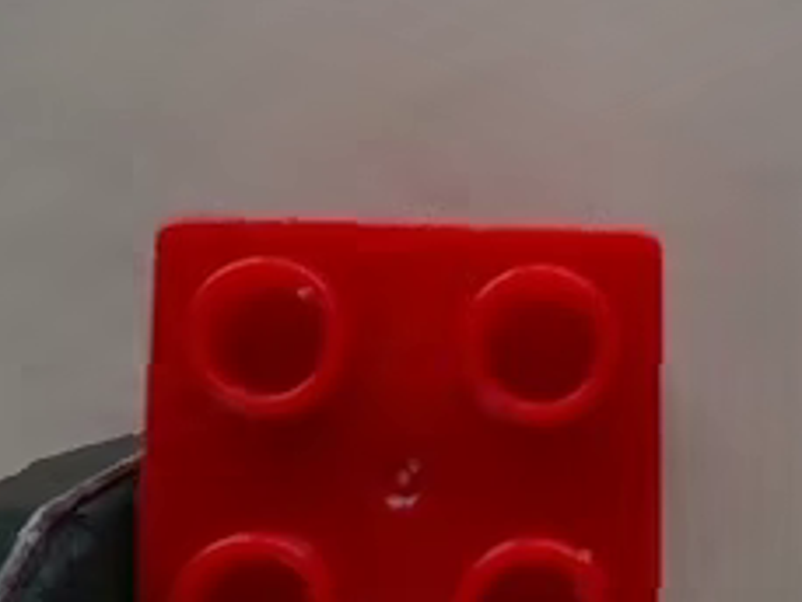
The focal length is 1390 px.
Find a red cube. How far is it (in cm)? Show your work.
Location: (408, 488)
Endpoints: (142, 477), (660, 486)
Size in pixels = √((660 - 142)² + (486 - 477)²) = 518 px
Physical size ≈ 3.2 cm
Distance from the camera = focal length · physical size / size in pixels = 1390 · 3.2 / 518 = 8.6 cm
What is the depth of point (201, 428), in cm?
8.4
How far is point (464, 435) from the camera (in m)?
0.09
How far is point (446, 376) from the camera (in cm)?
8.5
